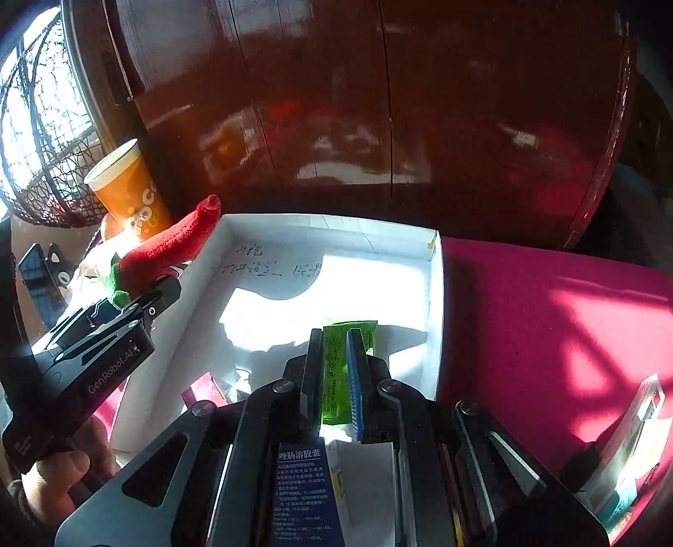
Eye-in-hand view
Question: I want to know how far point (462,389) is from the camera. Answer in m. Digits only.
Answer: 0.180

Question: Please verify whether the lens is less than 0.1 meters from point (169,147).
Answer: nope

Question: distance from camera to point (407,353)? Answer in m. Digits only.
Answer: 0.208

Question: I need the actual distance from point (170,318) to point (420,83), not the on-screen one. Answer in m. Digits only.
Answer: 0.322

Question: Estimate the camera's range to point (420,83). Answer in m. Digits only.
Answer: 0.159

Question: What is the distance between the camera and point (390,263)? Answer in m. Digits only.
Answer: 0.266

Question: For this image, determine the depth of point (170,318). Answer in m. Digits only.
Answer: 0.230

